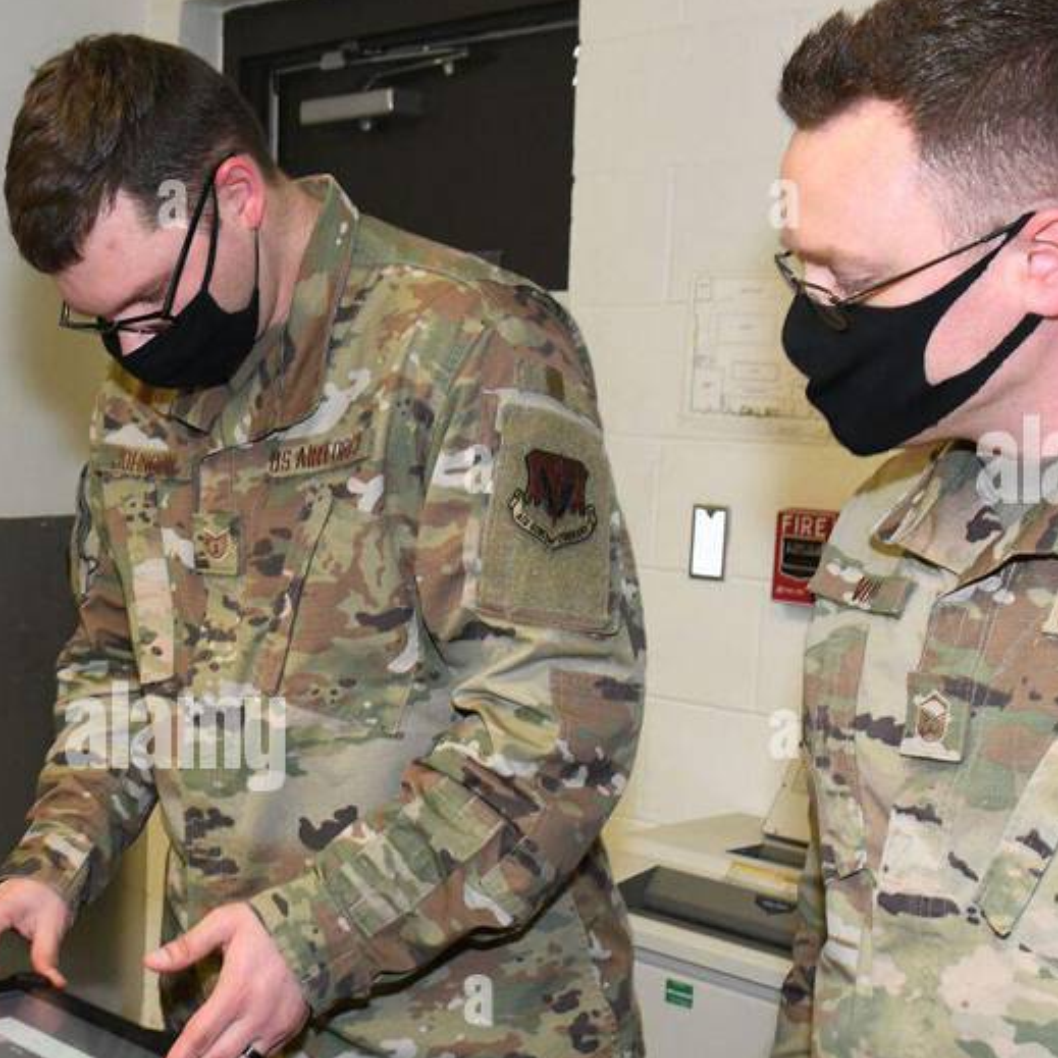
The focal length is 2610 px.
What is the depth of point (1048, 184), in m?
1.35
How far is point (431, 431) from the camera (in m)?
1.71
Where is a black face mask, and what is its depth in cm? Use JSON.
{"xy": [889, 361], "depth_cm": 141.2}
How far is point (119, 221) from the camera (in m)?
1.73
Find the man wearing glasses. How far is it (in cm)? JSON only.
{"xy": [327, 624], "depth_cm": 175.9}
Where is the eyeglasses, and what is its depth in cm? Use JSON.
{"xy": [855, 298], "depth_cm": 142.1}
